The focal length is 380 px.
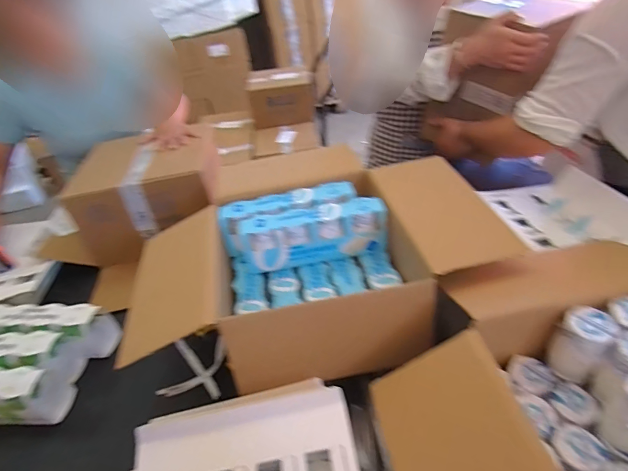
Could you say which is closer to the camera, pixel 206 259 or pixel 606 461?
pixel 606 461

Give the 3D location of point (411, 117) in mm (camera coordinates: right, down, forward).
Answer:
(285, -342, 1110)

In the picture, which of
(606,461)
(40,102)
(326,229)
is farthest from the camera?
(40,102)

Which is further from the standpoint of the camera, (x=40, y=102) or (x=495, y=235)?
(x=40, y=102)

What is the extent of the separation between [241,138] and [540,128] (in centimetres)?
140.0

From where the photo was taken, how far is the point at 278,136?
1.844 meters

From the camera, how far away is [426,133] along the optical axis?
103.0 centimetres

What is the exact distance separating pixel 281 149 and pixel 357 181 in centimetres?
106.0

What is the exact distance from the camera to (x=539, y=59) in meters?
0.773

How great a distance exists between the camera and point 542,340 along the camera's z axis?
1.772ft

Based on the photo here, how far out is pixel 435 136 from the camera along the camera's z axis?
1011 millimetres

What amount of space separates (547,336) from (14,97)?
53.18 inches

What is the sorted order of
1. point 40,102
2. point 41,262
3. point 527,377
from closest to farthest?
point 527,377 < point 41,262 < point 40,102

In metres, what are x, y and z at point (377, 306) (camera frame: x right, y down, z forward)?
(0.095, 0.105, 0.566)

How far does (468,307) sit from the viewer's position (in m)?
0.513

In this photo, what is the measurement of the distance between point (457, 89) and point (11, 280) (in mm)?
1118

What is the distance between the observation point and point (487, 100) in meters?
0.897

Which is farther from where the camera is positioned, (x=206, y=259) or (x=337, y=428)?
(x=206, y=259)

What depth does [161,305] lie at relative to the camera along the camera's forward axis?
0.612 meters

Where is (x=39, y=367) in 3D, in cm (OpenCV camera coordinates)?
(-48.6, 23.4, 67.4)

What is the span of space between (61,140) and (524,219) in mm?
1338

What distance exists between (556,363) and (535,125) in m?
0.426

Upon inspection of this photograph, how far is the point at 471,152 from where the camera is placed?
94.2 cm
